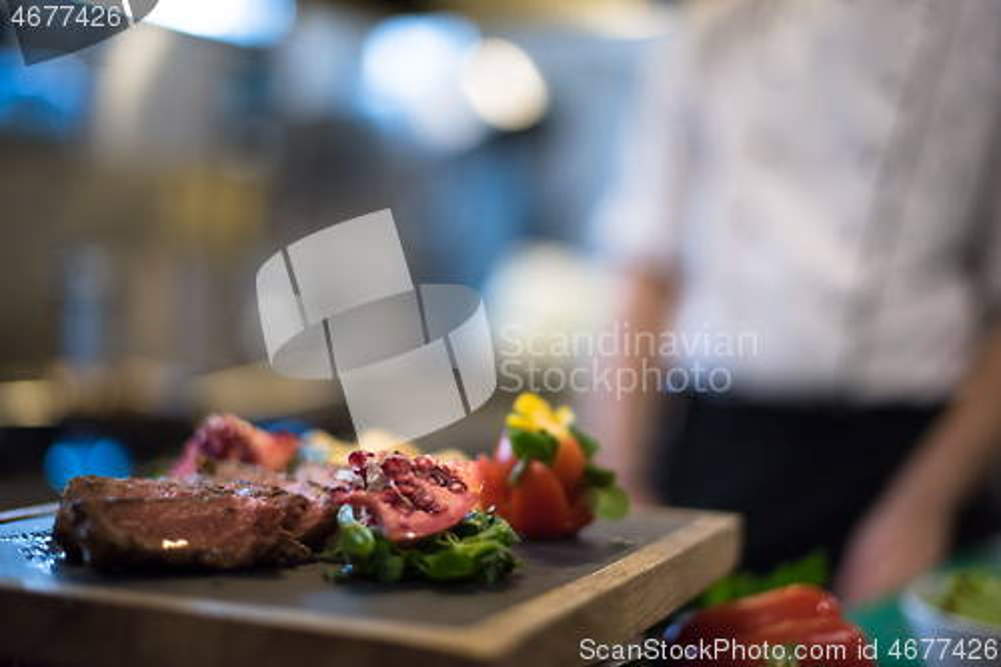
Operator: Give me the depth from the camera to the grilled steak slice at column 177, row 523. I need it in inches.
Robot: Close to 18.9 in.
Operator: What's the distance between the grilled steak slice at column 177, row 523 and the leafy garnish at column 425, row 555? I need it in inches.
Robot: About 3.7 in.
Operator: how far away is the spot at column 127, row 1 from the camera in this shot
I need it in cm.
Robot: I'd say 55.2 cm.
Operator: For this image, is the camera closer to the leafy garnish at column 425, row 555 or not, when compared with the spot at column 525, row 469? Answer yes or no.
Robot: yes
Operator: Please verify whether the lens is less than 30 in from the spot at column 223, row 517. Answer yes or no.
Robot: yes
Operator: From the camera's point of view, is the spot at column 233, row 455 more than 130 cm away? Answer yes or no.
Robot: no
